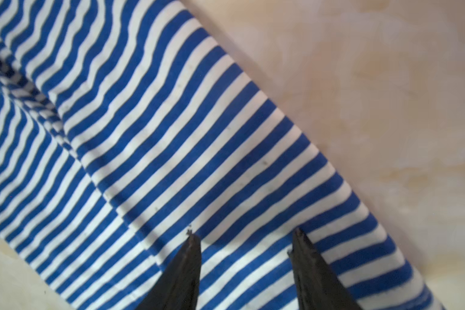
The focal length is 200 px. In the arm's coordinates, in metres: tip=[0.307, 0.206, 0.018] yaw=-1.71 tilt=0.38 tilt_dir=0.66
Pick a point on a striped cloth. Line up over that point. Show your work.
Striped cloth: at (127, 142)
Where the gripper would land: (250, 244)
Error right in the picture: about -0.063 m
Error up in the picture: about 0.043 m
Picture right, in the arm's axes = (cos(yaw), sin(yaw)) = (cos(-1.71), sin(-1.71)) = (-0.139, -0.990)
Picture up, in the arm's axes = (-sin(yaw), cos(yaw)) = (0.990, -0.139)
Move = error right * picture right + error up * picture up = -0.063 * (-0.139, -0.990) + 0.043 * (0.990, -0.139) = (0.051, 0.056) m
Goal = tip + move = (0.307, 0.206) + (0.051, 0.056) = (0.358, 0.262) m
Distance to move = sqrt(0.051^2 + 0.056^2) = 0.076 m
Already lined up (within 0.02 m)? 0.076 >= 0.02, so no
